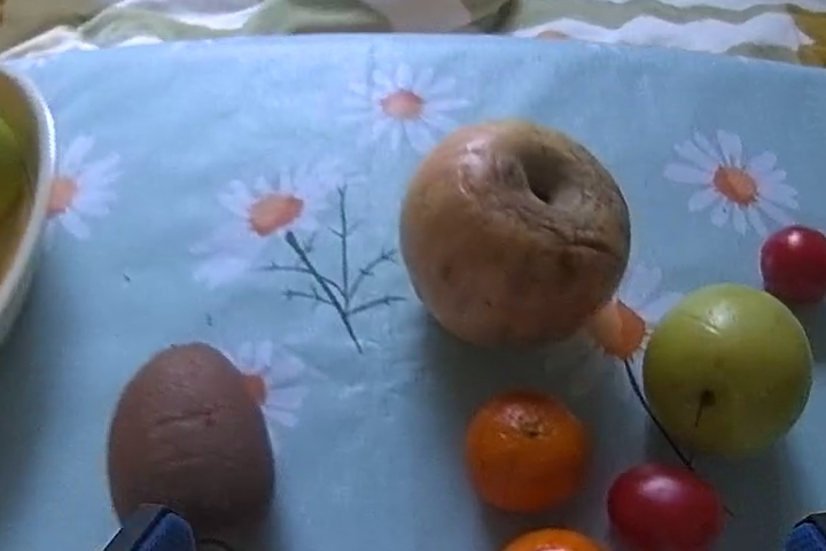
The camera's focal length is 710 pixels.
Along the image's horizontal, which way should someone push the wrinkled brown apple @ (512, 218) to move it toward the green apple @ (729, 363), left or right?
right
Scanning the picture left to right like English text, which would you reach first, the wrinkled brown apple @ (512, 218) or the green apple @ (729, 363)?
the wrinkled brown apple
